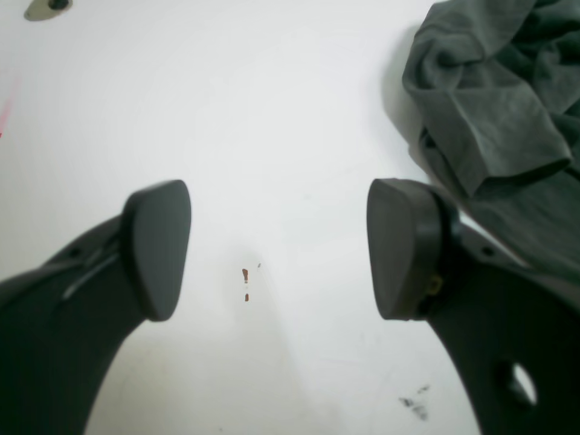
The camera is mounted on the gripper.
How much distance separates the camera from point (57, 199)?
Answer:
281 mm
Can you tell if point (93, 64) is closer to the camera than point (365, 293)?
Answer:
no
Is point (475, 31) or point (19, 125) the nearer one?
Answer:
point (475, 31)
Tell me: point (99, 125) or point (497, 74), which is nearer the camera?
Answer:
point (497, 74)
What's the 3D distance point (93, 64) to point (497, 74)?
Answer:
419 mm
